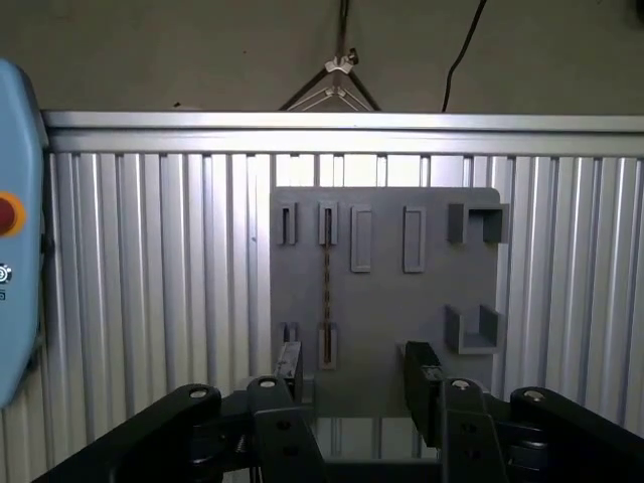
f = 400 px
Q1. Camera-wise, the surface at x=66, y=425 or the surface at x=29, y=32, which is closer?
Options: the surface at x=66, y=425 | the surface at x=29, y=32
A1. the surface at x=66, y=425

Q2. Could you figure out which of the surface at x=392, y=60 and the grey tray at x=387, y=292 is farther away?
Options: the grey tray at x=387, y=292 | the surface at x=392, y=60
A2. the surface at x=392, y=60

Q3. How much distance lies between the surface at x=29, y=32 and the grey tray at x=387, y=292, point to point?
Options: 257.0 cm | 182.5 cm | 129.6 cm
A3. 129.6 cm

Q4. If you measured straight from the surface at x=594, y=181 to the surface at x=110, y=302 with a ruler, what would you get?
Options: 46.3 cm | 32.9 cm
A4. 46.3 cm

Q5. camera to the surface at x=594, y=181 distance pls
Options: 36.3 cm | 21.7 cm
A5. 36.3 cm

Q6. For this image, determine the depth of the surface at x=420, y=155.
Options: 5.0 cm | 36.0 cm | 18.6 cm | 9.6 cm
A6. 36.0 cm

